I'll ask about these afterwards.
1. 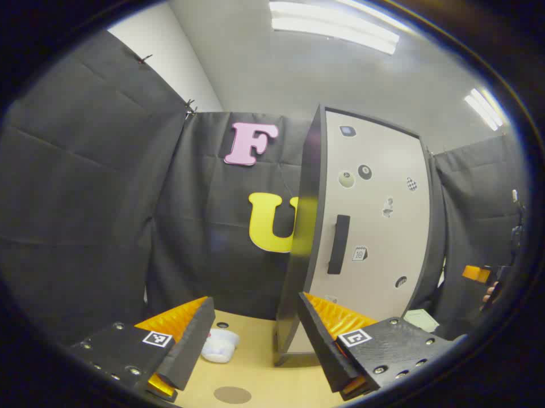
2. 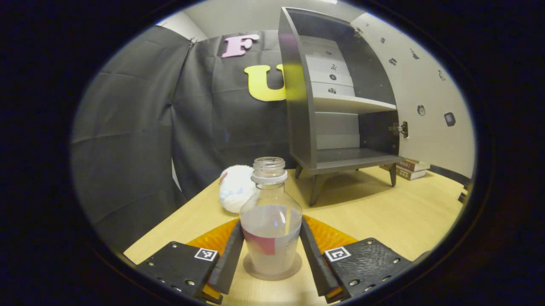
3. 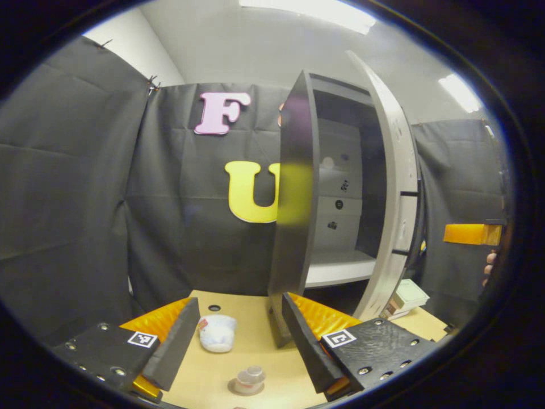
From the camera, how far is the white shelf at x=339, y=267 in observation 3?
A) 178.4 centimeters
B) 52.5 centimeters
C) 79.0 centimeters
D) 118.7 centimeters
B
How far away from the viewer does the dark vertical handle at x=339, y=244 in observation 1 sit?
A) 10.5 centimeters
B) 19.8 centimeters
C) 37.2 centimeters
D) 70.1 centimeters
C
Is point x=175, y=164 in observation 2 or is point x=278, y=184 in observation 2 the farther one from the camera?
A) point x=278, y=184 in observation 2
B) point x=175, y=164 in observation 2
B
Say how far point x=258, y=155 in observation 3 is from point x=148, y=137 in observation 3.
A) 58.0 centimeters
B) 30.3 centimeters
A
